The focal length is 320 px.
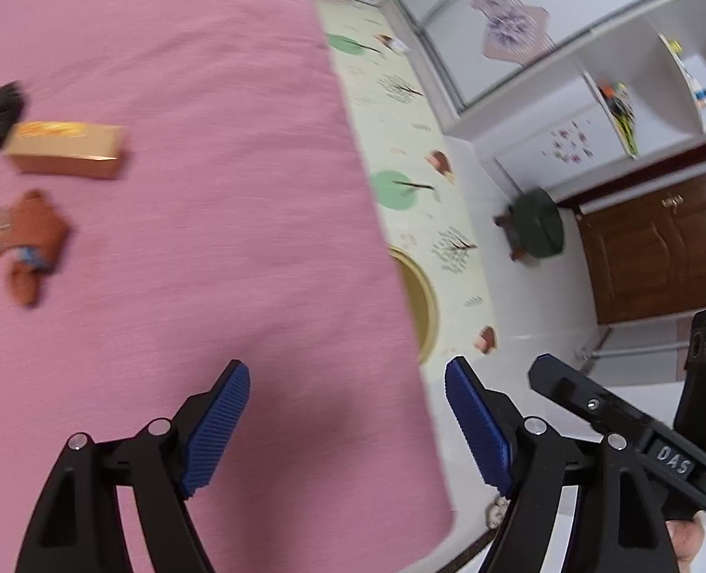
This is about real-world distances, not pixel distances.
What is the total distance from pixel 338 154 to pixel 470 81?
46.73 inches

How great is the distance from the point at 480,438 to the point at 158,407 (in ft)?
0.737

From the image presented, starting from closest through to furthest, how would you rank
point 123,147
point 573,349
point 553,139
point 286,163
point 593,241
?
1. point 123,147
2. point 286,163
3. point 553,139
4. point 573,349
5. point 593,241

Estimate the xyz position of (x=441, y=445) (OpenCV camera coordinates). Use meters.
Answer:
(0.319, 0.570, 0.997)

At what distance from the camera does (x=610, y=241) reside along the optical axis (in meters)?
1.750

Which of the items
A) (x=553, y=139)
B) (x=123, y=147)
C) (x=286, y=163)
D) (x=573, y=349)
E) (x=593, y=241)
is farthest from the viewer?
(x=593, y=241)

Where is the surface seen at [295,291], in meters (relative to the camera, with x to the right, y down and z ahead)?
(-0.051, 0.004, 0.274)

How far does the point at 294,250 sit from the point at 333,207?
65mm

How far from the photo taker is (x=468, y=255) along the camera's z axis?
3.891 feet

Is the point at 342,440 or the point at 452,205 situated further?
the point at 452,205

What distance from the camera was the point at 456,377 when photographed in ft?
0.344

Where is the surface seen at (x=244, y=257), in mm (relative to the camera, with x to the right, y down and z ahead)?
(-92, -24, 255)

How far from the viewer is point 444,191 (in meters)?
1.179

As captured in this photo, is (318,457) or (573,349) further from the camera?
(573,349)

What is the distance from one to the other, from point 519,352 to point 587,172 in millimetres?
910

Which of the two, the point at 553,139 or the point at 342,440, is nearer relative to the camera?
the point at 342,440

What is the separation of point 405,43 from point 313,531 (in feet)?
5.998

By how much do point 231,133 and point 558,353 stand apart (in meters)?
1.910

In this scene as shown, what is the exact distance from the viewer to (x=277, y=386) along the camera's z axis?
25.1 cm

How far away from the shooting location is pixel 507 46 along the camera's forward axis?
0.877 metres

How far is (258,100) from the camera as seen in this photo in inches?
11.20

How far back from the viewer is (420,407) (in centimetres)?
32.4

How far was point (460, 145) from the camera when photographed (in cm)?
131.5
